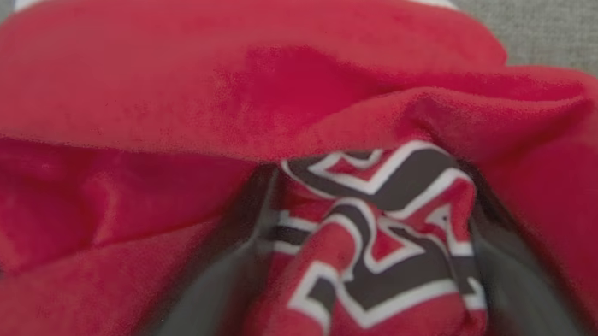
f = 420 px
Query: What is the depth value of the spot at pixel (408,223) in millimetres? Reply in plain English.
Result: Measured from the camera, the spot at pixel (408,223) is 88 mm away.
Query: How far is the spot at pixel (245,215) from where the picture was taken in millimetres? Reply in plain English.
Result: The depth at the spot at pixel (245,215) is 84 mm.
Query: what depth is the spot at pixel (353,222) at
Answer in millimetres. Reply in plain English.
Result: From where the picture was taken, the spot at pixel (353,222) is about 87 mm away.
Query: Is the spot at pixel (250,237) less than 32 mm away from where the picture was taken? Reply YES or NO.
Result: NO
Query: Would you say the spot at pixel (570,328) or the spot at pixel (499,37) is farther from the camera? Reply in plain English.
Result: For the spot at pixel (570,328) versus the spot at pixel (499,37), the deeper object is the spot at pixel (499,37).
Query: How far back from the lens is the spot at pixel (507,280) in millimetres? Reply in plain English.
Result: Looking through the camera, the spot at pixel (507,280) is about 71 mm away.
